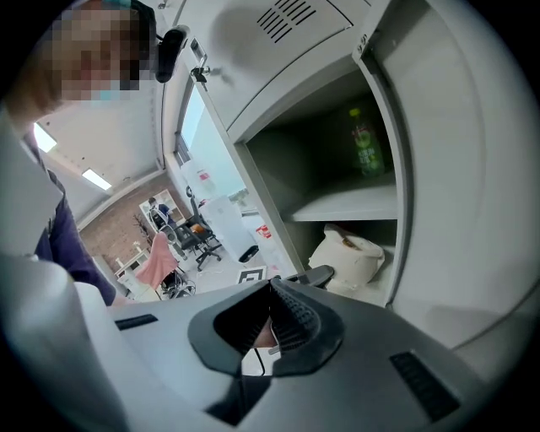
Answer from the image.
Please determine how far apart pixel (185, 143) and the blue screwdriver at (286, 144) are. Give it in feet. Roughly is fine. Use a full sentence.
No blue screwdriver in view, so I can't say.

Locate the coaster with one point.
This image doesn't seem to have a coaster in it.

